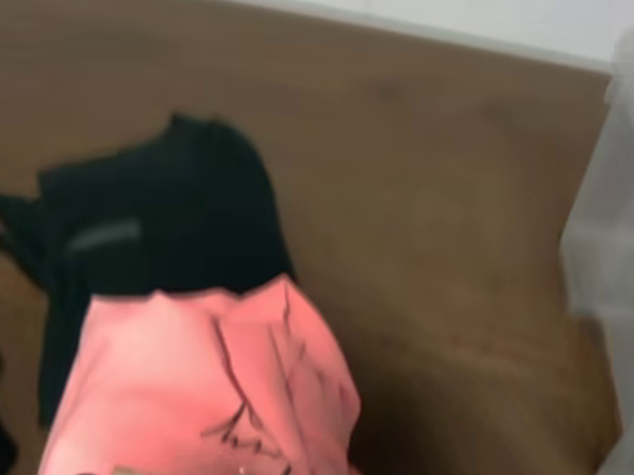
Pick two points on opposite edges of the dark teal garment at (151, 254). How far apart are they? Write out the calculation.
Physical size ≈ 13.0 cm
Edge pixels: (48, 295), (274, 207)
Size in the image = sqrt((274 - 48)^2 + (295 - 207)^2) = 243 px
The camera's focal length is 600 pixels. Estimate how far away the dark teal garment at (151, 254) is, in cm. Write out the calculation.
Depth = focal length * physical size / size in the image = 600 * 13.0 / 243 = 32.1 cm
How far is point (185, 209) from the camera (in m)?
0.33
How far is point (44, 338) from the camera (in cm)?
27.0
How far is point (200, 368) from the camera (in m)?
0.22
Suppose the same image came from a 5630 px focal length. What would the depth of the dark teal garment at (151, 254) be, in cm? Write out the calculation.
Depth = focal length * physical size / size in the image = 5630 * 13.0 / 243 = 301.2 cm
